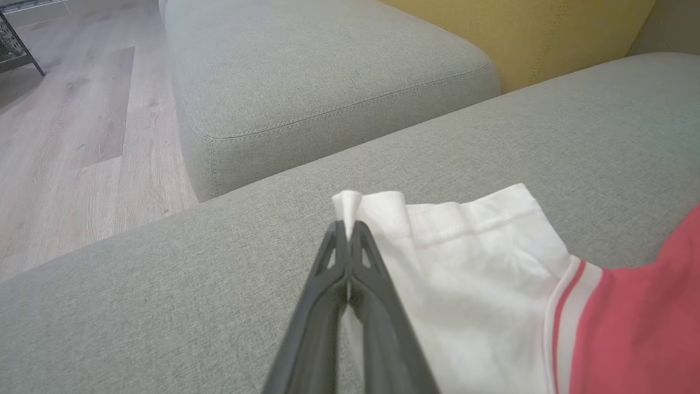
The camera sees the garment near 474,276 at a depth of 17cm.
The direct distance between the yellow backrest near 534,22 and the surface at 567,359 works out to 57cm.
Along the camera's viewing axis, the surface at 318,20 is 61cm out.
